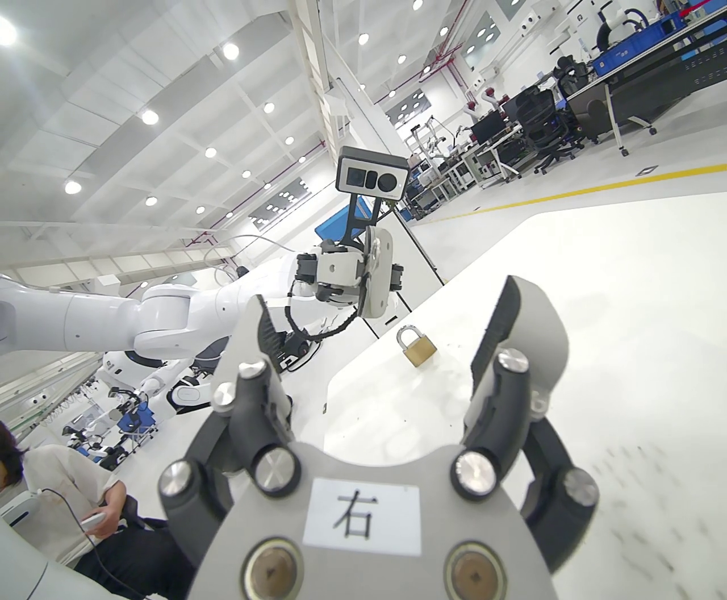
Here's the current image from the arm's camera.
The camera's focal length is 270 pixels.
straight-line distance pixel column 600, row 214 to the brass lock at column 417, row 349: 35 cm.
measured depth of the brass lock at column 417, row 349: 42 cm.
pixel column 183, row 259 depth value: 622 cm.
pixel column 640, row 150 vs pixel column 242, row 75 closest: Pixel column 640, row 150.
